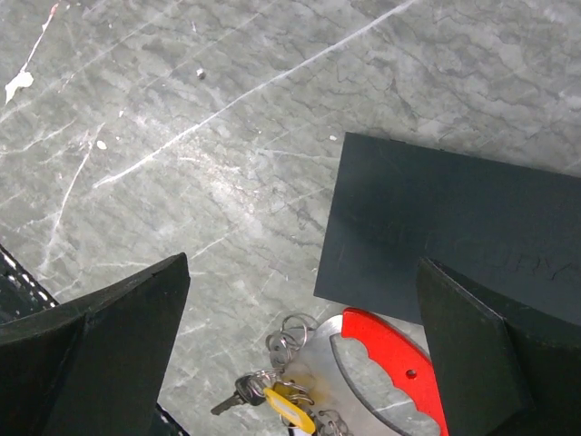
From the viewpoint of this photo, the spot at (x=379, y=328) is 0.254m away.
The range from the camera to the spot at (x=349, y=292) is 0.233m.
The distance from the camera to the spot at (x=180, y=356) is 0.309m.
In this image, the depth of the spot at (x=553, y=339) is roughly 0.064m.
From the viewpoint of this photo, the spot at (x=451, y=44) is 0.215m away.
